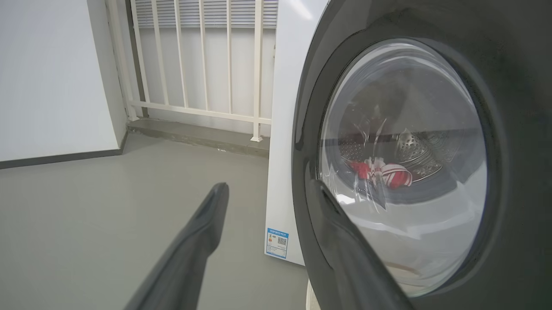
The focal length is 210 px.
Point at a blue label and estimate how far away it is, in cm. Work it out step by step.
Pixel: (277, 243)
Edge pixels: (265, 242), (287, 244)
Span in the image = sqrt((287 - 265)**2 + (244 - 242)**2) = 22 px
True span ~ 6.4 cm
Depth = focal length * true span / span in the image = 210 * 6.4 / 22 = 61.1 cm
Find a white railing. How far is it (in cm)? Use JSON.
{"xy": [202, 64], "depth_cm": 120.0}
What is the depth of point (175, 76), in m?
1.287
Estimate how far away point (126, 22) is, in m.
1.194
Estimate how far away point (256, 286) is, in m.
0.551
